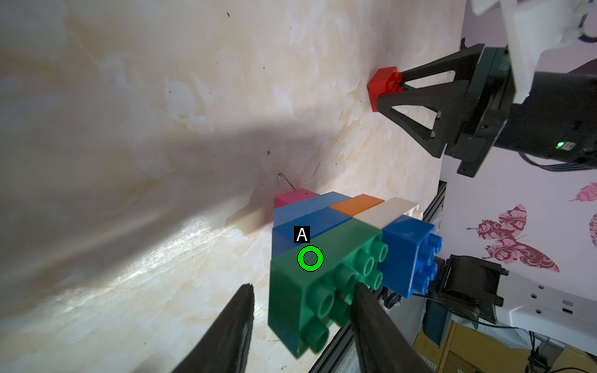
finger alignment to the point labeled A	4 millimeters right / 24 millimeters up.
